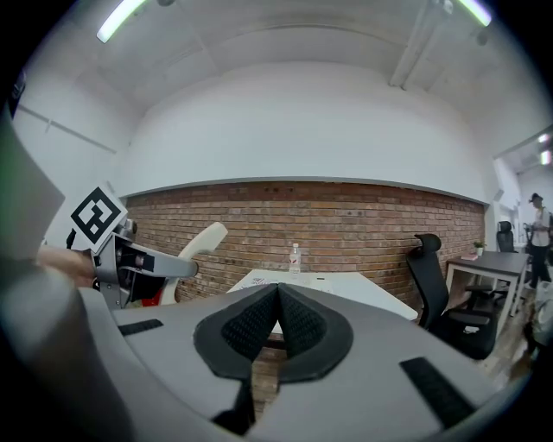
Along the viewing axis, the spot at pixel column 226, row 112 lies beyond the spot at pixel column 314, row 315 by 89.6 centimetres.
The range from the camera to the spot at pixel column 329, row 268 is 90.7 centimetres.
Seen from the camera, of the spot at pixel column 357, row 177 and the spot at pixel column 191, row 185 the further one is the spot at pixel column 191, row 185.
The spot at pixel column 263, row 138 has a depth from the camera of 90.5 centimetres.
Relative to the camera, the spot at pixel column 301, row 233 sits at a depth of 96.2 centimetres.
